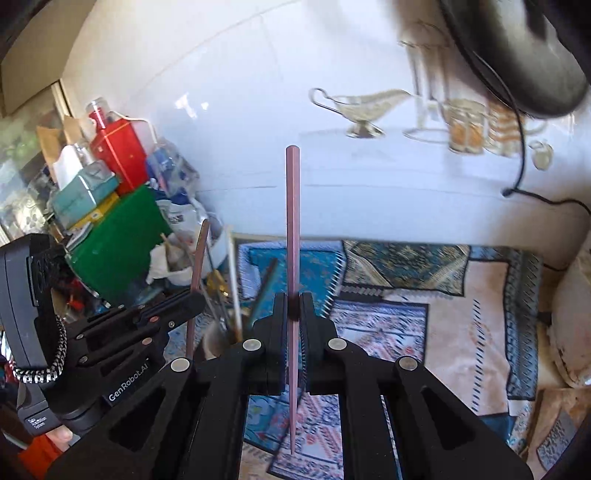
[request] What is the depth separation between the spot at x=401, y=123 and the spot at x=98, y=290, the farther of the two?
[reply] 14.9 cm
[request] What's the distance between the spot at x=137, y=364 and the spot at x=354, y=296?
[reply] 36.3 cm
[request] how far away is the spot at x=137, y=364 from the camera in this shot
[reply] 8.9 cm
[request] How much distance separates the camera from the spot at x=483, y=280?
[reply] 30.3 cm
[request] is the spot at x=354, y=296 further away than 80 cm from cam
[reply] nope
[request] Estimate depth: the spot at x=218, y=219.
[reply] 48.1 cm
